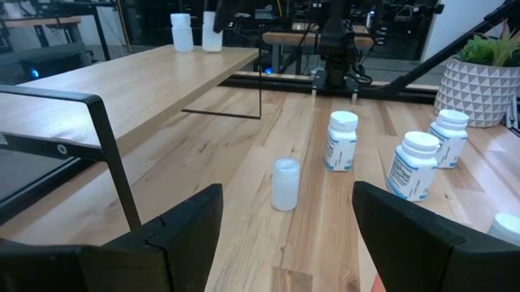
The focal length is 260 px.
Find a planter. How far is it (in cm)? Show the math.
Pixel: (479, 86)
Edges: (472, 126), (481, 65)
Apparent span = sqrt((481 - 472)^2 + (126 - 65)^2) = 62 px
True span ≈ 12.5 cm
Distance from the camera = focal length * true span / apparent span = 260 * 12.5 / 62 = 52.4 cm
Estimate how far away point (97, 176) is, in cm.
39.4
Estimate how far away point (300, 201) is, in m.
0.349
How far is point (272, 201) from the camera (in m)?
0.338
